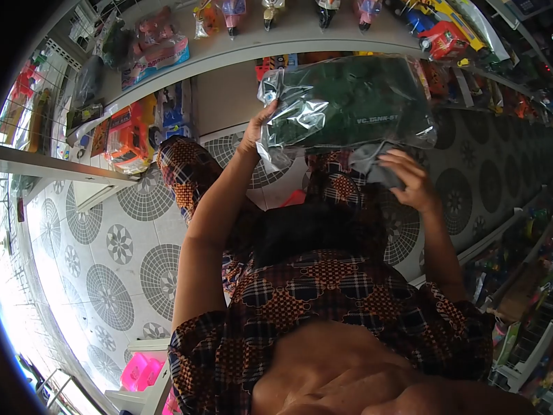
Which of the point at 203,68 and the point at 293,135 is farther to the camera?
the point at 203,68

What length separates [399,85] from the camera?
25.9 cm

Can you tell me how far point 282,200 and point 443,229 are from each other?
608mm

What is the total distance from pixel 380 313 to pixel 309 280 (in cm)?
9.7

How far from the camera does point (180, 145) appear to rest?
388mm

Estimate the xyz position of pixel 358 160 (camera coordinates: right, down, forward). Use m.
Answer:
(0.153, -0.090, 0.374)

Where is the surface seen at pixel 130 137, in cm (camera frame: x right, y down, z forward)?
(-43.6, -20.2, 49.2)

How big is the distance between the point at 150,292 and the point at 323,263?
88.1cm

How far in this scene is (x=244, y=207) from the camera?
0.48 m

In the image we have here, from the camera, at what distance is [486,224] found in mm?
872

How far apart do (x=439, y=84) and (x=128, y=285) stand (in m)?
1.56

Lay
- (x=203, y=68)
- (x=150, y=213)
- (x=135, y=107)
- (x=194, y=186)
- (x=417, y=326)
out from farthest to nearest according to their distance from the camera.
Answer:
(x=150, y=213) > (x=203, y=68) > (x=135, y=107) > (x=194, y=186) > (x=417, y=326)

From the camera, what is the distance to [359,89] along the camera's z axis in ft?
0.90

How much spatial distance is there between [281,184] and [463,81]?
931mm

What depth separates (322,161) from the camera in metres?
0.46

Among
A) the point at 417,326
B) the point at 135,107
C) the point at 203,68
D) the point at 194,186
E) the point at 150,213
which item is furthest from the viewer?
the point at 150,213

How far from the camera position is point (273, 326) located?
8.38 inches

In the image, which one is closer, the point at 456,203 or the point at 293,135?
the point at 293,135

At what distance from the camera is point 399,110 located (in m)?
0.27

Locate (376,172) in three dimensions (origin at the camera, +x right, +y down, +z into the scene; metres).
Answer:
(0.166, -0.061, 0.328)

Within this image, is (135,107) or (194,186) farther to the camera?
(135,107)

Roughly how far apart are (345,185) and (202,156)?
301 millimetres

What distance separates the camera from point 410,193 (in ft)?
1.02
